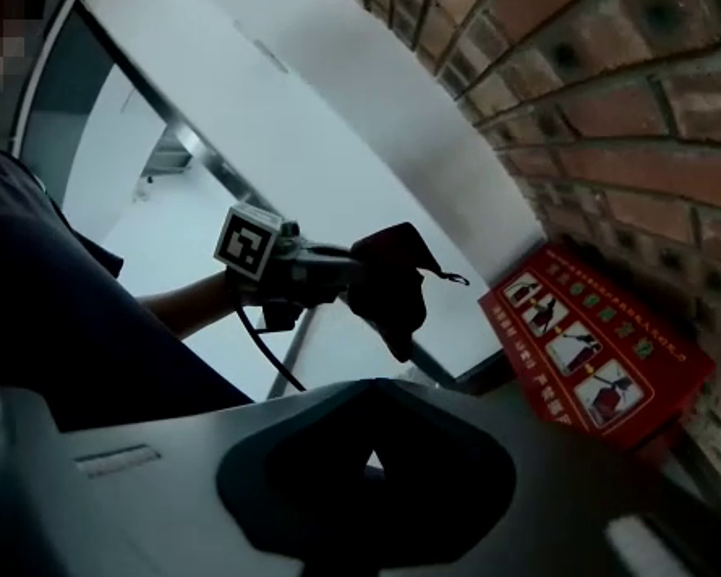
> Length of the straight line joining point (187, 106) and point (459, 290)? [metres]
Approx. 1.029 m.
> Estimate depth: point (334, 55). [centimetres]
Approx. 34.9 cm.
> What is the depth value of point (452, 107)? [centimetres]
Approx. 36.6 cm.
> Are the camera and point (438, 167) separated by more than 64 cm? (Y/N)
N.
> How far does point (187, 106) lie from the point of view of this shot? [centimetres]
Approx. 54.0 cm.
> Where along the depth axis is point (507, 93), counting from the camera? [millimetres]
Approx. 221 mm.
